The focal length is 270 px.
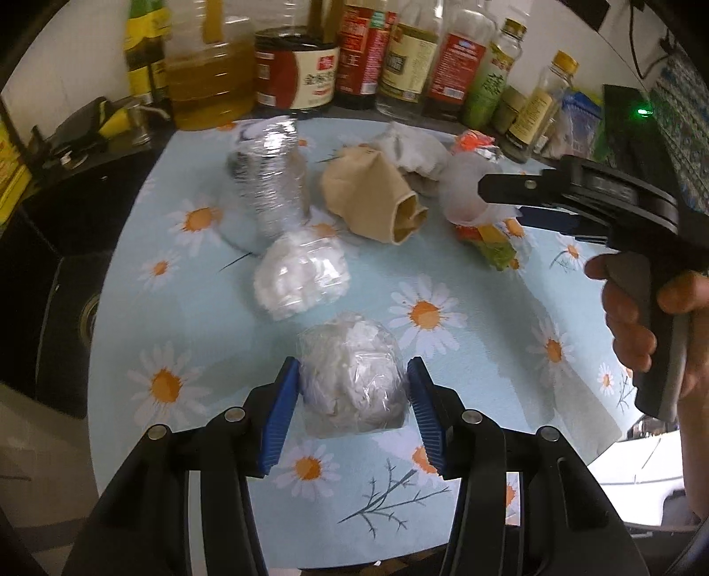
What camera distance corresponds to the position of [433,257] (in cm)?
21.2

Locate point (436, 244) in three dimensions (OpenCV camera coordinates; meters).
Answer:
(0.067, -0.043, 0.219)

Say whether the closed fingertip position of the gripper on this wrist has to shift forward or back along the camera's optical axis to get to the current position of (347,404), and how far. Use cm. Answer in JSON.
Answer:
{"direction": "back", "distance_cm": 3.7}

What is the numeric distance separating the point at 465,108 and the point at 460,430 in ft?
1.405

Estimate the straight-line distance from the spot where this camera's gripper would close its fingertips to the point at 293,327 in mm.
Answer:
58

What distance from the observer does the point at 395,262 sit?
0.669 feet

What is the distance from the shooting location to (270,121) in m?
0.142

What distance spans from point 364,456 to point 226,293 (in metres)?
0.137

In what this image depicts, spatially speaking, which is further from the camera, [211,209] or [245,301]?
[211,209]

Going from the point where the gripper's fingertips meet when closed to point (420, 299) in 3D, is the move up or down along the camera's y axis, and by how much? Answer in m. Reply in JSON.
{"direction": "up", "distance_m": 0.033}

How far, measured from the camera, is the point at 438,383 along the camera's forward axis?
0.554 feet

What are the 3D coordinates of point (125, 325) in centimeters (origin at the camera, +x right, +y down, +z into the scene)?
(-16.7, 2.1, 14.6)

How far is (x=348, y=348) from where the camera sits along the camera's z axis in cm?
10.0

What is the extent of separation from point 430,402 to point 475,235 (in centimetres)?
16.7

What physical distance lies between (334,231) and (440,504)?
211mm

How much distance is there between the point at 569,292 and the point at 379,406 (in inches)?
10.31

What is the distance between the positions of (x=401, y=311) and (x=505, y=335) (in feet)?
0.296

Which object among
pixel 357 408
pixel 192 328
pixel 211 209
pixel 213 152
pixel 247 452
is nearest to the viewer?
pixel 247 452

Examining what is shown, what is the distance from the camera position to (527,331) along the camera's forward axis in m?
0.198

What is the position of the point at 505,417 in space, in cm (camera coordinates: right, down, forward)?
(10.9, 8.8, 16.4)

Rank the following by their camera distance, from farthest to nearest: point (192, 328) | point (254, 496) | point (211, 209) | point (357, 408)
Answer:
1. point (211, 209)
2. point (192, 328)
3. point (254, 496)
4. point (357, 408)

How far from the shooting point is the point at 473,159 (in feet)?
0.559

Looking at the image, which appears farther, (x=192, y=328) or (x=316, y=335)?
(x=192, y=328)

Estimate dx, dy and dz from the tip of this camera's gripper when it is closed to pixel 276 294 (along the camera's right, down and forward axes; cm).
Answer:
(-4.2, -3.6, 1.3)

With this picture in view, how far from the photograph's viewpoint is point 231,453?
58mm

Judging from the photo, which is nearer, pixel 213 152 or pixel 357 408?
pixel 357 408

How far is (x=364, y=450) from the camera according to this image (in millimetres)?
144
